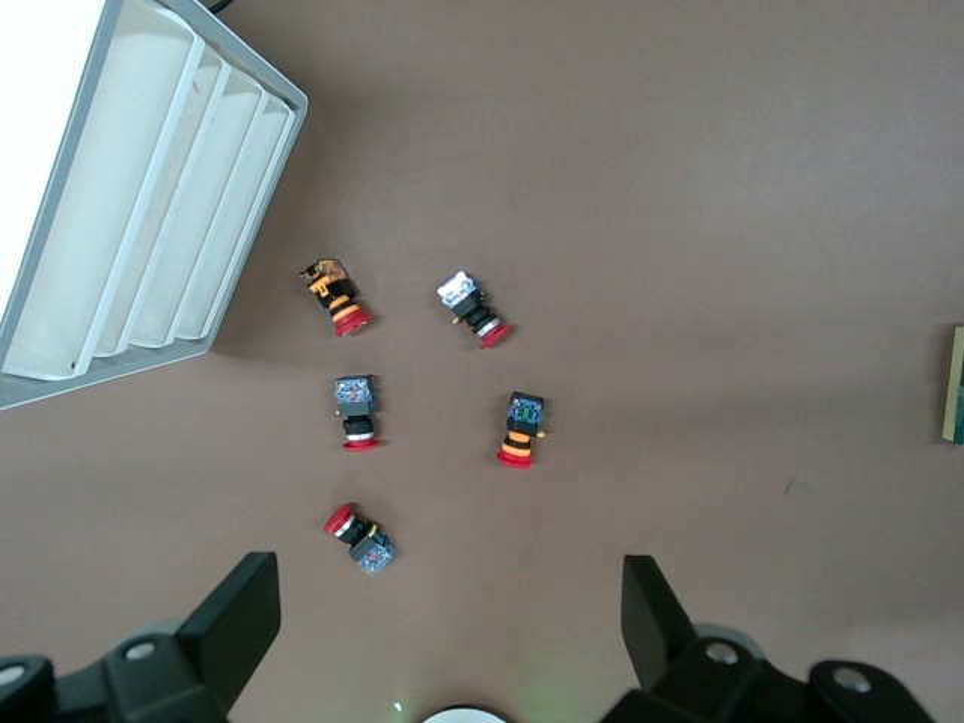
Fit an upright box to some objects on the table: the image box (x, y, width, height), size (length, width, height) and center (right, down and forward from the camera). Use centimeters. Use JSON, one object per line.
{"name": "small toy figure", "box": [300, 259, 69, 78], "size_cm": [7.8, 3.7, 3.3], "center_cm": [-14.8, -6.6, 60.3]}
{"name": "small toy figure", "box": [437, 271, 74, 78], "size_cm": [7.9, 3.9, 2.3], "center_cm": [-1.0, -5.2, 60.6]}
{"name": "small toy figure", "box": [324, 503, 71, 72], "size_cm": [8.0, 3.9, 2.4], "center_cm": [-13.4, 19.4, 64.8]}

